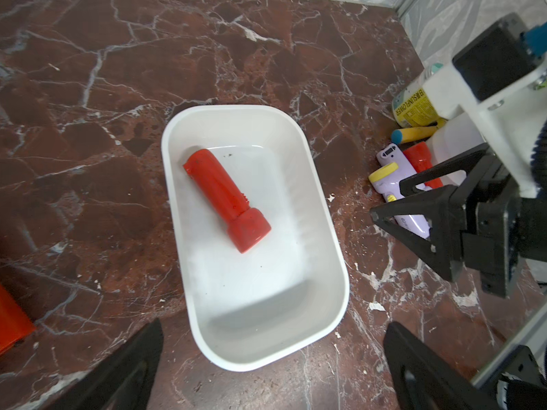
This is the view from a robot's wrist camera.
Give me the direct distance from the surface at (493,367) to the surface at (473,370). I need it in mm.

42

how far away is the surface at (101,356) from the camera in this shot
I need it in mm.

213

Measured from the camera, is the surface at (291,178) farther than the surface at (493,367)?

No.

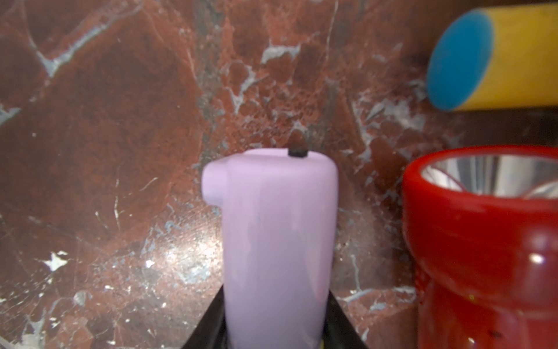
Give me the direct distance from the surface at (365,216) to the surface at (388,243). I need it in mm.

18

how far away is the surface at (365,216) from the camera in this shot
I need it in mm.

89

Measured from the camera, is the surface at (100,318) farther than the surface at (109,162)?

Yes.

